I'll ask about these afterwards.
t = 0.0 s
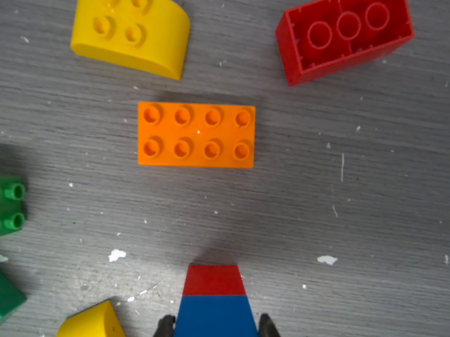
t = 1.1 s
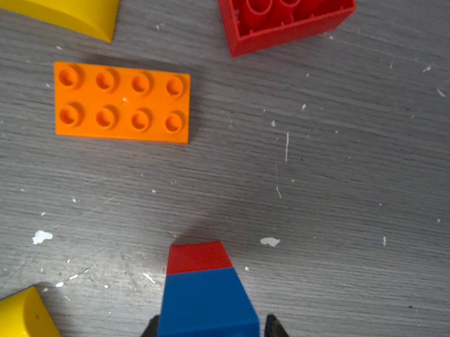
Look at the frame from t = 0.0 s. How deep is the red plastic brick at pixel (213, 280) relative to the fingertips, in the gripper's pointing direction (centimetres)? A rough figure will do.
~3 cm

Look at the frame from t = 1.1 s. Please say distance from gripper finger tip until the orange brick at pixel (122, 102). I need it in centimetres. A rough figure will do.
~10 cm

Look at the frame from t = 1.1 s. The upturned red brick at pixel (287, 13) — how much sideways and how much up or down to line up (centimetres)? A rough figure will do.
right 3 cm, then up 11 cm

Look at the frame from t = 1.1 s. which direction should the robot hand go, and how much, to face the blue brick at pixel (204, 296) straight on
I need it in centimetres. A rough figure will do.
left 1 cm, then up 2 cm

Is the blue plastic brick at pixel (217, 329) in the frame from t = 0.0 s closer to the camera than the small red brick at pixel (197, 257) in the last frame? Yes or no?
yes

